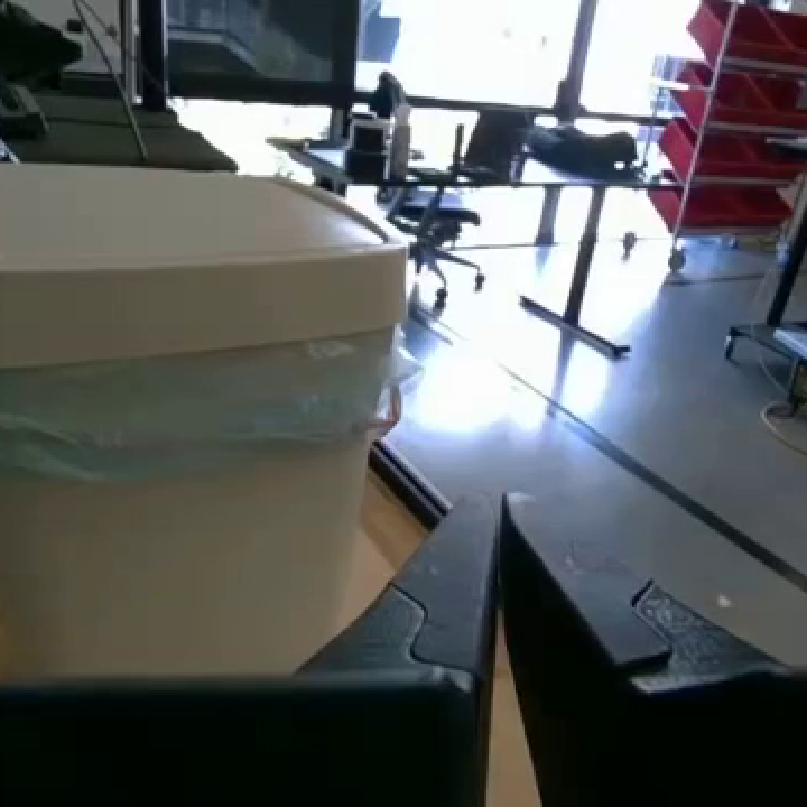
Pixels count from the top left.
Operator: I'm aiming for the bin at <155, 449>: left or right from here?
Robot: Left
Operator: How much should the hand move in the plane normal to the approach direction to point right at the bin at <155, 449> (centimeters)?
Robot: 13.3 centimeters left / 7.4 centimeters down
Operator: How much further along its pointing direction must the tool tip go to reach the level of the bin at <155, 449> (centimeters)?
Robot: 19.6 centimeters
